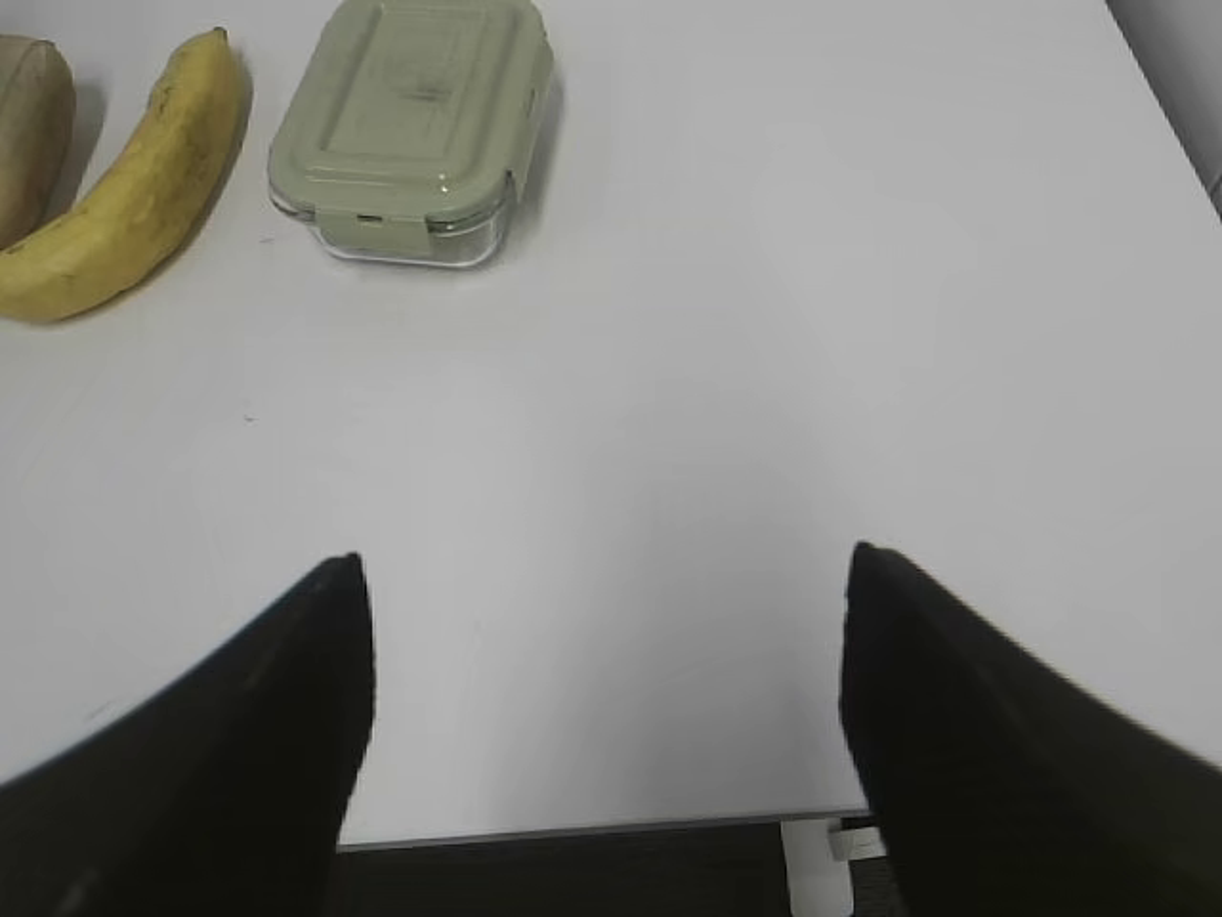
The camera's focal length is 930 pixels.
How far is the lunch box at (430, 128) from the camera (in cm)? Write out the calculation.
Actual size ≈ 10.6 cm
Endpoints: (285, 115), (536, 139)
Size in pixels = sqrt((536 - 285)^2 + (139 - 115)^2) = 252 px
Depth = focal length * actual size / size in pixels = 930 * 10.6 / 252 = 39.1 cm
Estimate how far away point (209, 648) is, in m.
0.340
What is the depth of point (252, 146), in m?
0.472
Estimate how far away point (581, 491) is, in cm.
36.6
